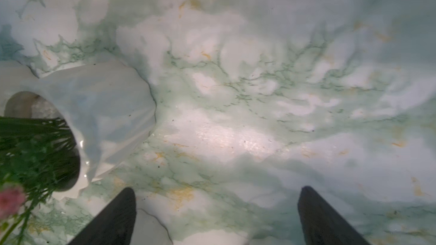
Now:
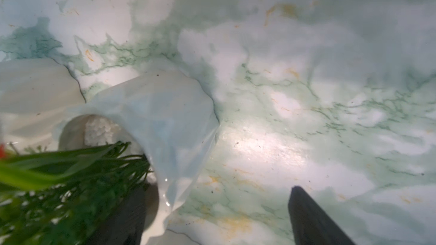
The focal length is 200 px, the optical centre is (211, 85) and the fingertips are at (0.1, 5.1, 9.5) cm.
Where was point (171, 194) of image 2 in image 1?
[92, 154]
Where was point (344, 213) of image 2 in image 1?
[263, 173]
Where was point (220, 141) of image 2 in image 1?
[159, 120]
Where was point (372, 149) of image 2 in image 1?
[273, 114]
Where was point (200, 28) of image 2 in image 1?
[131, 23]
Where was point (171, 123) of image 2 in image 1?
[93, 97]
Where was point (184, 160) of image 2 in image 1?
[107, 127]
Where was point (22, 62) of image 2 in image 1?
out of view
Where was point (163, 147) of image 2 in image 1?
[84, 116]
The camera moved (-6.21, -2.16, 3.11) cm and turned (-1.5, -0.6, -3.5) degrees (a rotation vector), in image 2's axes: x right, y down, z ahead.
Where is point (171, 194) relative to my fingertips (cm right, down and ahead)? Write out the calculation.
In image 1: (92, 154)
Lens distortion: small
Without the rotation = (92, 154) rotated by (1.5, 0.6, 3.5) degrees = (92, 141)
Disparity in x = 92 - 171 = -79 px
Pixels from centre = 92 - 211 = -119 px
Depth = (focal length · move right - pixels from centre · move ahead) / disparity = (200 · (-6.21) - (-119) · 3.11) / (-79) = (-1242 - (-370.09)) / (-79) = -871.91 / (-79) = 11.0 cm
Right of the camera ≈ -2.2 cm
Down from the camera ≈ 5.6 cm
From the fingertips = (right, down, depth) - fingertips = (-2.2, 5.6, 11.0) - (0.1, 5.1, 9.5) = (-2.3, 0.5, 1.5) cm
If I closed now, would that point be between the fingertips? maybe
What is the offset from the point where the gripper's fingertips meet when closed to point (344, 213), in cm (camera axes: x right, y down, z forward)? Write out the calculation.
In image 1: (263, 173)
Lens distortion: small
Without the rotation = (263, 173) rotated by (1.5, 0.6, 3.5) degrees = (259, 170)
Disparity in x = 259 - 344 = -85 px
Pixels from centre = 259 - 211 = 48 px
Depth = (focal length · move right - pixels from centre · move ahead) / disparity = (200 · (-6.21) - 48 · 3.11) / (-85) = (-1242 - 149.28) / (-85) = -1391.28 / (-85) = 16.4 cm
Right of the camera ≈ 10.9 cm
Down from the camera ≈ 9.9 cm
From the fingertips = (right, down, depth) - fingertips = (10.9, 9.9, 16.4) - (0.1, 5.1, 9.5) = (10.8, 4.8, 6.9) cm
If I closed now, would that point be between the fingertips? no
